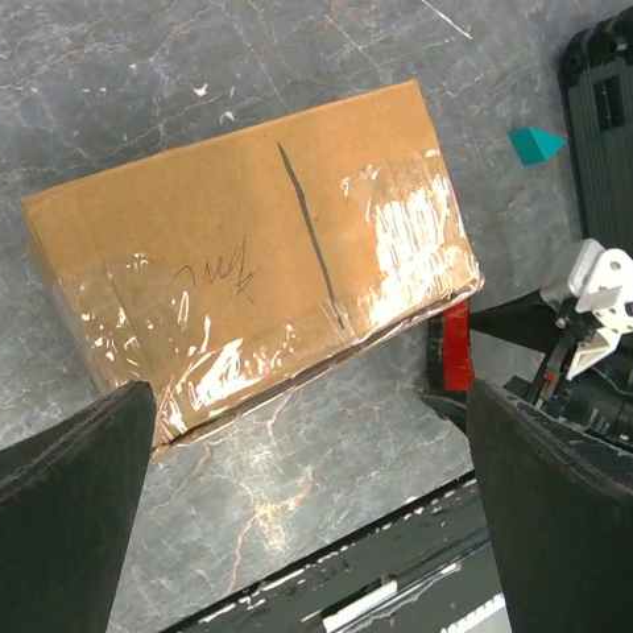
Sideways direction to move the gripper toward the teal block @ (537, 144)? right
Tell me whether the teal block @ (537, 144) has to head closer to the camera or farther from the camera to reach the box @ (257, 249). closer
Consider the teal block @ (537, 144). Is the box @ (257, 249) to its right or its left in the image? left
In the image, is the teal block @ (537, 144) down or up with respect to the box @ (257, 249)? up
